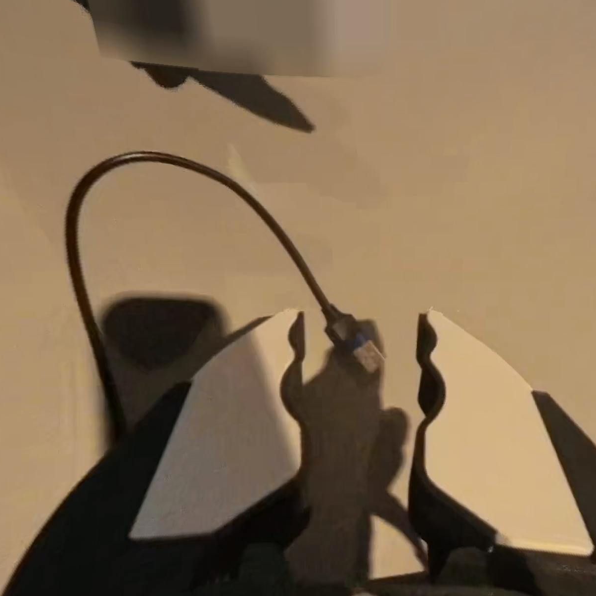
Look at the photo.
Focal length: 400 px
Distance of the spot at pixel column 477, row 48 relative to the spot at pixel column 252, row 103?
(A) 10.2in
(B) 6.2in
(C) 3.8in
(B) 6.2in
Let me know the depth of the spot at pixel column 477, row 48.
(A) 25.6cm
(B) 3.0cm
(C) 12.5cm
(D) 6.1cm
(A) 25.6cm
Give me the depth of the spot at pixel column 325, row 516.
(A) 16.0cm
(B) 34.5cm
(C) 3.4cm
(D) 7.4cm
(A) 16.0cm
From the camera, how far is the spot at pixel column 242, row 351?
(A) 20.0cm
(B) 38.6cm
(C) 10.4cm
(C) 10.4cm
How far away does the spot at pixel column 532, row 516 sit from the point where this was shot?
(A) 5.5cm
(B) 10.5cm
(A) 5.5cm
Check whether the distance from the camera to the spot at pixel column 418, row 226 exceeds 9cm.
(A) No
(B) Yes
(B) Yes
